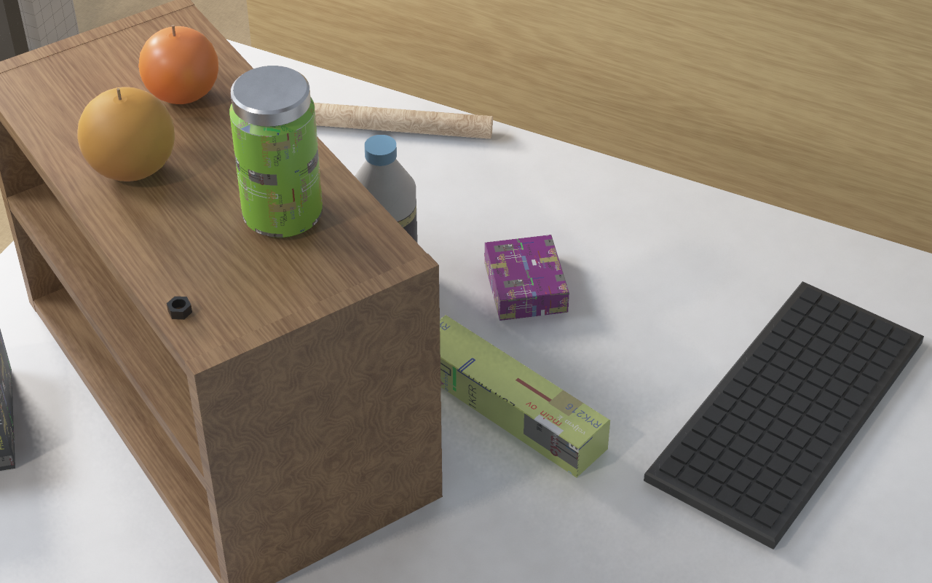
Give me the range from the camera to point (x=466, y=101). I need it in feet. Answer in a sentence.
The distance from the camera to point (x=466, y=101) is 6.5 ft.
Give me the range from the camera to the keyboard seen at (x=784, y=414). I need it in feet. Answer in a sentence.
The distance from the camera to the keyboard seen at (x=784, y=414) is 5.0 ft.
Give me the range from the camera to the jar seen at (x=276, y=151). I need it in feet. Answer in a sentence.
The distance from the camera to the jar seen at (x=276, y=151) is 4.1 ft.
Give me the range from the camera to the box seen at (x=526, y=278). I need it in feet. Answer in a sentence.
The distance from the camera to the box seen at (x=526, y=278) is 5.4 ft.
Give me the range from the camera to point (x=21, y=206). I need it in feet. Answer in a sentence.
The distance from the camera to point (x=21, y=206) is 5.1 ft.
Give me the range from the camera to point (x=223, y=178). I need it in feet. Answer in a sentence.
The distance from the camera to point (x=223, y=178) is 4.5 ft.
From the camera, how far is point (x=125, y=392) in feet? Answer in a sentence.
From where the picture was taken, point (x=125, y=392) is about 5.1 ft away.
